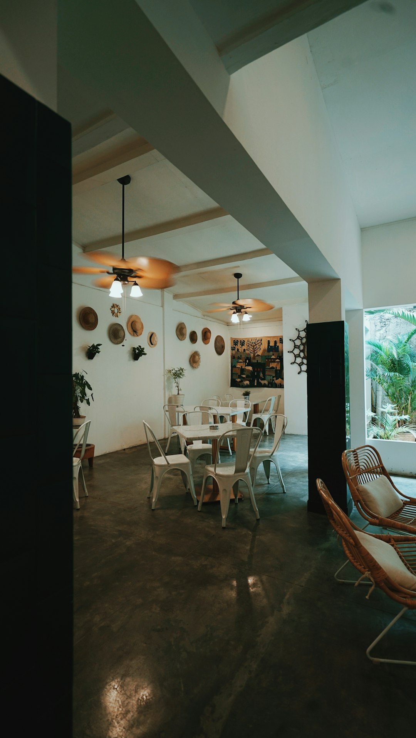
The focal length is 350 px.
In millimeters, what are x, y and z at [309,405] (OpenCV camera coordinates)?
(1060, 388, 3680)

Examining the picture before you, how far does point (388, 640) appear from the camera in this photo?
1839mm

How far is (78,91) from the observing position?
202 centimetres

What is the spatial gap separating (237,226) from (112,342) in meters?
3.02

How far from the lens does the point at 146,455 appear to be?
5.93 meters

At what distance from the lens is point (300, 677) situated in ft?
5.24

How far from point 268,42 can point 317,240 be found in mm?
1517

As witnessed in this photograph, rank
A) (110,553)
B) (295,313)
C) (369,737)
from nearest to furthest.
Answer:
1. (369,737)
2. (110,553)
3. (295,313)

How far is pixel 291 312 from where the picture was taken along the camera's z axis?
830 centimetres

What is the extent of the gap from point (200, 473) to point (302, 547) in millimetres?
2299

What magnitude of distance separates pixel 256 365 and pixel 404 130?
6.93 m

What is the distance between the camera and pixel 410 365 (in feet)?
17.3

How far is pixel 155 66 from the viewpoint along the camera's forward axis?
3.77 ft

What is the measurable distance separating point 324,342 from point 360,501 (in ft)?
5.34

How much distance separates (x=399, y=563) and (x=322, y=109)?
3336 mm

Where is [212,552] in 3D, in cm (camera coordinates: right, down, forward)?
(4, 141, 271)

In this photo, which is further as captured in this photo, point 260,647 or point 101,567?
point 101,567

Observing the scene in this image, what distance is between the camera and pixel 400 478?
464 centimetres

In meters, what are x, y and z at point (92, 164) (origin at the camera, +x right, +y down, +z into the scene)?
(-1.03, -1.82, 3.13)

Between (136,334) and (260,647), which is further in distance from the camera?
(136,334)

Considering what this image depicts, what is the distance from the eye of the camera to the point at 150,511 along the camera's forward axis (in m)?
3.53

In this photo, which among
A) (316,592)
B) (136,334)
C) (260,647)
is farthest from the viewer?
(136,334)

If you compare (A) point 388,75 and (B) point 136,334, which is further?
(B) point 136,334
